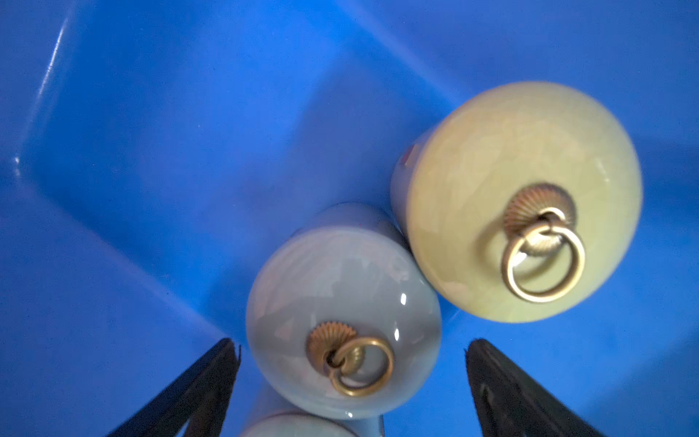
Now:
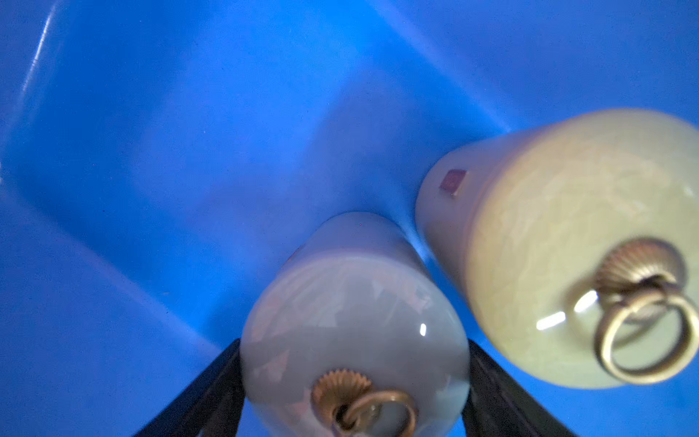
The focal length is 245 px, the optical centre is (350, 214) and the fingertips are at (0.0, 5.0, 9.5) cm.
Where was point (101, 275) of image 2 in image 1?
[109, 261]
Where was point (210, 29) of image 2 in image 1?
[206, 33]
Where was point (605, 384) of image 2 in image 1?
[529, 316]
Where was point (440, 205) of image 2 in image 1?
[399, 179]
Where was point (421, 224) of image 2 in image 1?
[392, 202]
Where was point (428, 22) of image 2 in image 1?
[394, 21]
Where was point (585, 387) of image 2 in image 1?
[513, 319]
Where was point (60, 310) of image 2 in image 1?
[73, 290]
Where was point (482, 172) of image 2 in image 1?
[423, 142]
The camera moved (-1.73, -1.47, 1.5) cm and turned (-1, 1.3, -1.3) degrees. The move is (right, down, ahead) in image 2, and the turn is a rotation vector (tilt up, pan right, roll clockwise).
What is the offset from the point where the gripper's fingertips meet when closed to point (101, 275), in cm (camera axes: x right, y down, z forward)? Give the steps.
In image 1: (109, 261)
Lens distortion: small
With the camera's turn undone = (109, 261) rotated by (1, -1.3, 1.3) degrees = (98, 252)
Shift in y = 252 - 275 = -23 px
Pixels from centre = 252 - 214 = 38 px
Depth = (focal length * move down - pixels from centre * move ahead) / shift = (245 * (-1.47) - 38 * 1.5) / (-23) = (-360.15 - 57) / (-23) = -417.15 / (-23) = 18.1 cm
Right of the camera ≈ -18.5 cm
Down from the camera ≈ 4.2 cm
Offset = (right, down, depth) - fingertips = (-18.5, 4.2, 18.1) - (0.0, 5.0, 9.5) = (-18.5, -0.8, 8.6) cm
If I closed now, would that point be between the fingertips? no
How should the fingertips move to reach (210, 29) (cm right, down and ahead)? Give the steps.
In image 1: (206, 33)
Lens distortion: small, but non-square pixels can throw off triangulation
Depth by eye ≈ 14.7 cm
Right of the camera ≈ -8.4 cm
Down from the camera ≈ -10.4 cm
Offset = (right, down, depth) - fingertips = (-8.4, -10.4, 14.7) - (0.0, 5.0, 9.5) = (-8.4, -15.4, 5.2) cm
If I closed now, would that point be between the fingertips? no
